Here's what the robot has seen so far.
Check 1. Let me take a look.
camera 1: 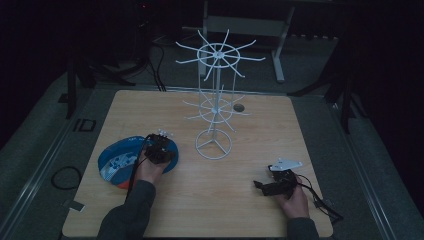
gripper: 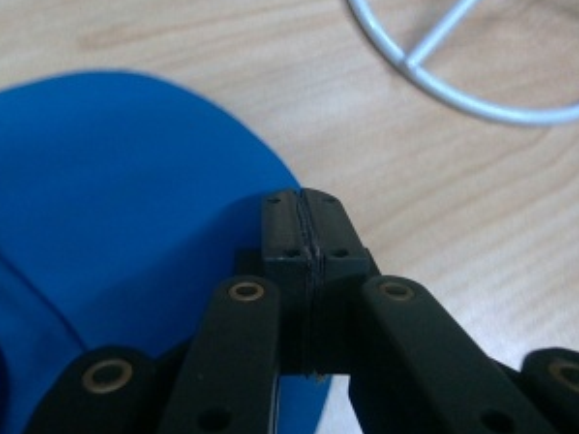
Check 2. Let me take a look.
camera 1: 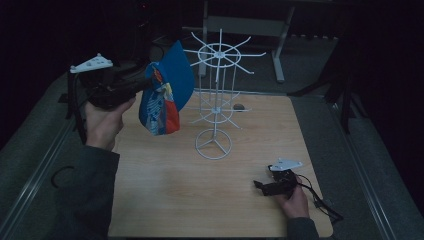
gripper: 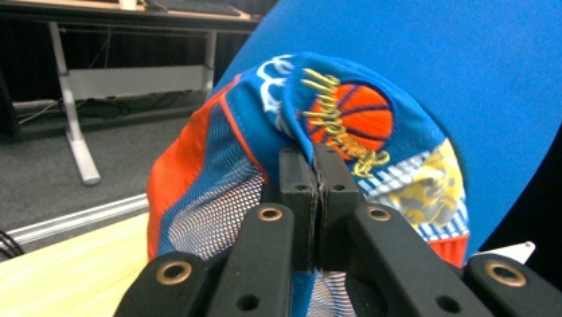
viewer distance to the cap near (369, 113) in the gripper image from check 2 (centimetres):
12.3
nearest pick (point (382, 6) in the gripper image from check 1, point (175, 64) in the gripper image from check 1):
point (175, 64) in the gripper image from check 1
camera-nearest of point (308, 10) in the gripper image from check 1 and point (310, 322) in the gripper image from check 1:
point (310, 322) in the gripper image from check 1
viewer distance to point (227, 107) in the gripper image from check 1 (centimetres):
14.4
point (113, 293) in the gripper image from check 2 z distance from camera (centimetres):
39.2
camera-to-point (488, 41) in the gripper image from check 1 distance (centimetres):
17.6
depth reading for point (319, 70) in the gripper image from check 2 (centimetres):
13.7
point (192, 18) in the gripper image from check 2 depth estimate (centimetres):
108.8
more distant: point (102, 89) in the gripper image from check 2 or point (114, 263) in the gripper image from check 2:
point (102, 89) in the gripper image from check 2
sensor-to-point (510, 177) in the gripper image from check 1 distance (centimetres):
16.1
